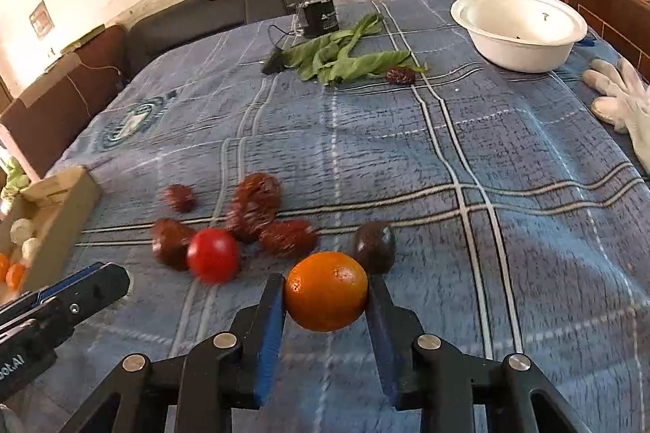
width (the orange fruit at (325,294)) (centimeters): 3.1
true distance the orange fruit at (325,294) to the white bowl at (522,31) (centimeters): 35.7
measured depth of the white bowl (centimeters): 25.5
